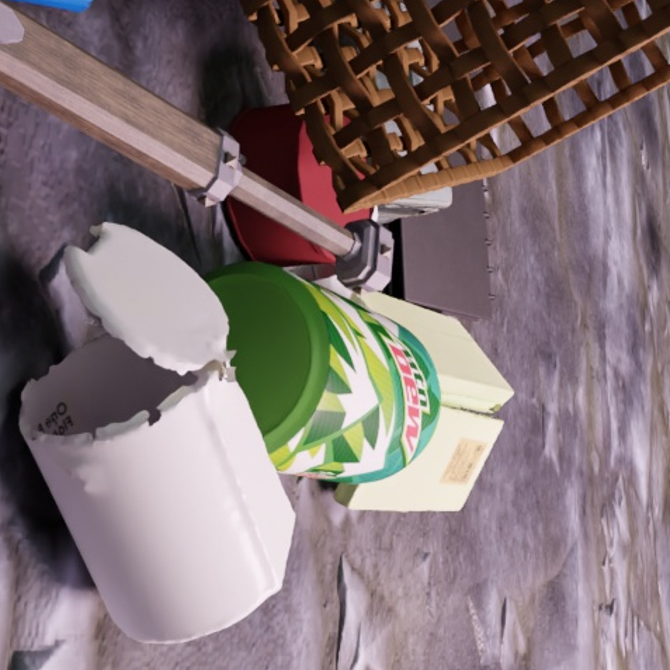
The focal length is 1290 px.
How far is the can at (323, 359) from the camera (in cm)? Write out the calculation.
Opposite edges: (235, 373), (437, 373)
Actual size ~ 9.1 cm
Size in pixels = 437 - 235 = 202 px
Depth = focal length * actual size / size in pixels = 1290 * 9.1 / 202 = 58.1 cm
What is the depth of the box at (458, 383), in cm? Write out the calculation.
Opposite edges: (403, 300), (403, 512)
Actual size ~ 12.4 cm
Size in pixels = 512 - 300 = 212 px
Depth = focal length * actual size / size in pixels = 1290 * 12.4 / 212 = 75.5 cm
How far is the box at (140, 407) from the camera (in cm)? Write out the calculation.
Opposite edges: (94, 229), (230, 626)
Actual size ~ 14.9 cm
Size in pixels = sqrt((230 - 94)**2 + (626 - 229)**2) = 420 px
Depth = focal length * actual size / size in pixels = 1290 * 14.9 / 420 = 45.8 cm
